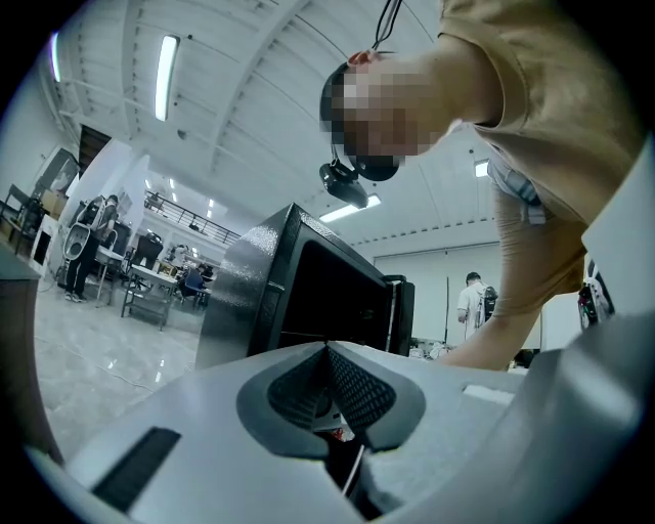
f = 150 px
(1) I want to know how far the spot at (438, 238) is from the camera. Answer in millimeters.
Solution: Somewhere near 2775 mm.
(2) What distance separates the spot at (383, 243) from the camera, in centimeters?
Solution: 362 cm, roughly.
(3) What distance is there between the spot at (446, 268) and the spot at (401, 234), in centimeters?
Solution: Just about 121 cm.
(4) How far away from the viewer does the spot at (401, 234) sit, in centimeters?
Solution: Maybe 327 cm.
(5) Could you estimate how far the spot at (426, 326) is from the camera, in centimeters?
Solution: Looks like 274 cm.
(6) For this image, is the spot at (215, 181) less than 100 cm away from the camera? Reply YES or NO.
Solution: NO
